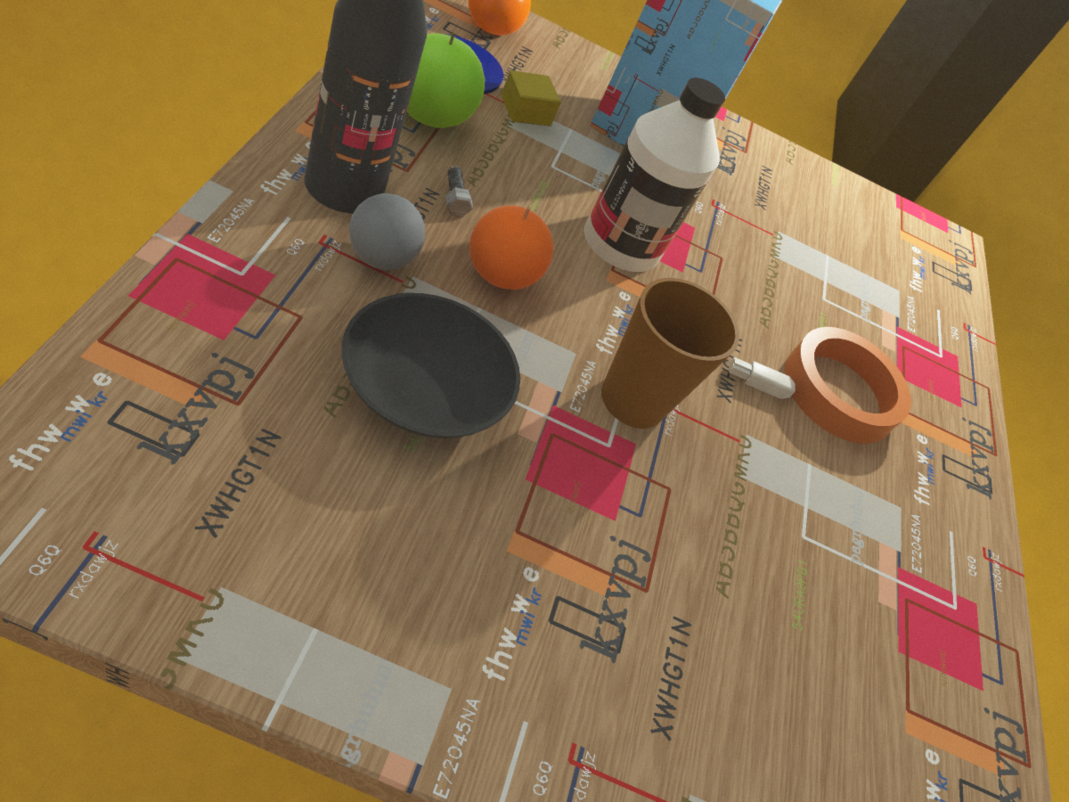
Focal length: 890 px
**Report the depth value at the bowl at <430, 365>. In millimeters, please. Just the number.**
587

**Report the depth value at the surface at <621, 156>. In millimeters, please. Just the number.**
680

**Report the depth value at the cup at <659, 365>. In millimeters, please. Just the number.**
563

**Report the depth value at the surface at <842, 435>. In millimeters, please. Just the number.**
685

